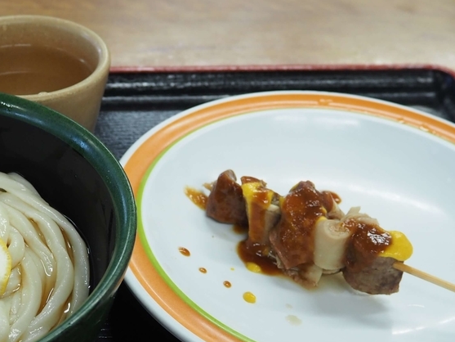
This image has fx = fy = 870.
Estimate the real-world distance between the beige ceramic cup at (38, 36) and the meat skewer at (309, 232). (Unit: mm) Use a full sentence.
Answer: The distance of the beige ceramic cup at (38, 36) from the meat skewer at (309, 232) is about 164 millimeters.
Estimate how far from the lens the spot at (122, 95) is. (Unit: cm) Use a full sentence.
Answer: The spot at (122, 95) lies at roughly 47 centimeters from the camera.
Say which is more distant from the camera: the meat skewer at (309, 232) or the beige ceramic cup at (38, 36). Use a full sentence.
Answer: In terms of distance to the camera, between the meat skewer at (309, 232) and the beige ceramic cup at (38, 36) the larger belongs to the beige ceramic cup.
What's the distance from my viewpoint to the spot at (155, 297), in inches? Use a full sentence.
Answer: Along the camera's viewing axis, the spot at (155, 297) is 13 inches out.
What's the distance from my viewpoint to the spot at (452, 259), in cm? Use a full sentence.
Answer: The z-distance from the camera to the spot at (452, 259) is 38 centimeters.
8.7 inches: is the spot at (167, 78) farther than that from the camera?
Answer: yes
